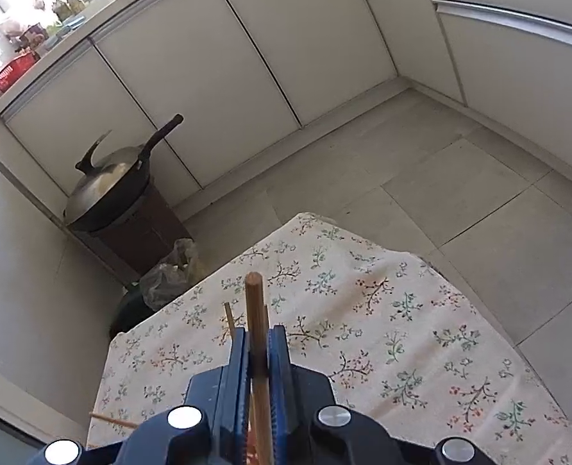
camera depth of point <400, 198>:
1000 millimeters
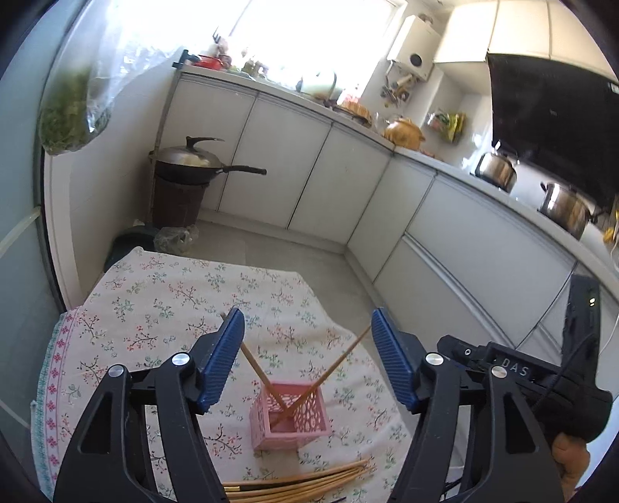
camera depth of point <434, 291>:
839 millimeters
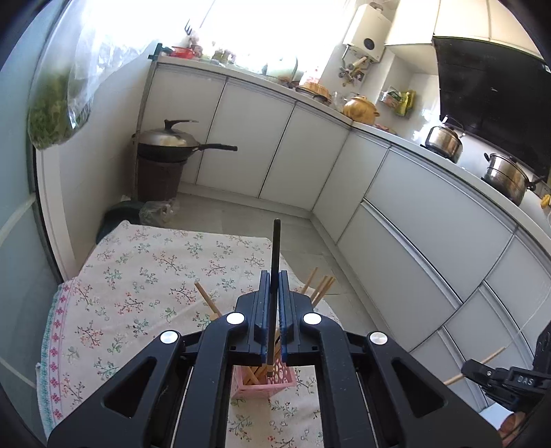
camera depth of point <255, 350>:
63 millimeters
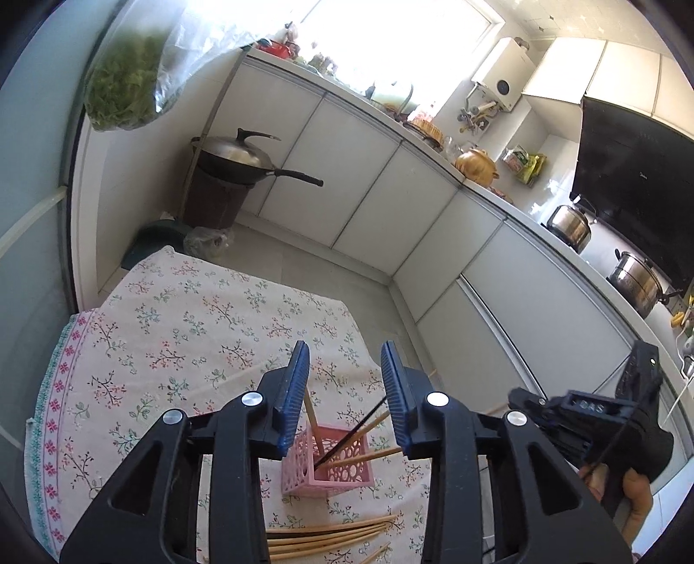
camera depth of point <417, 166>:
1143 millimeters
